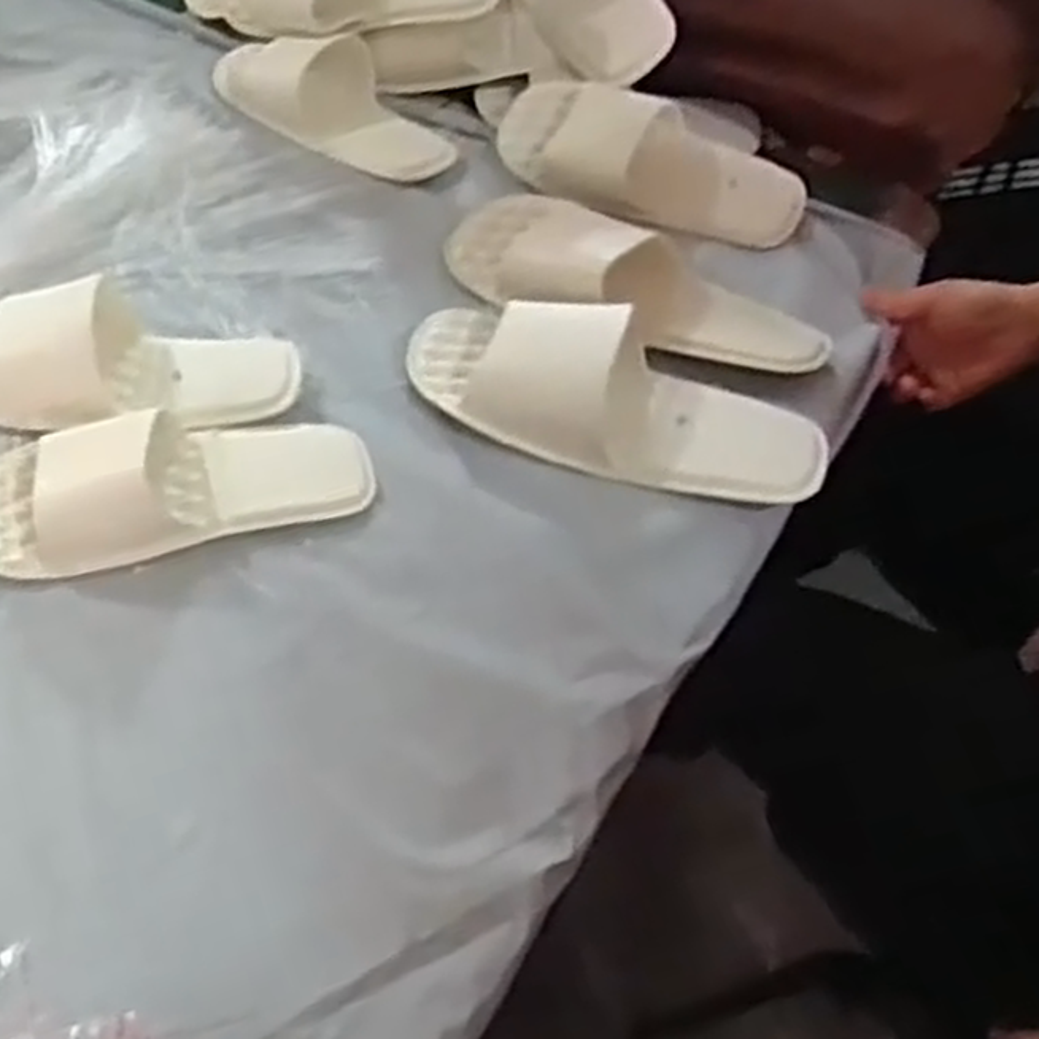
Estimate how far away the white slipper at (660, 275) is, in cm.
86.9
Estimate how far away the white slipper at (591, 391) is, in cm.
79.6
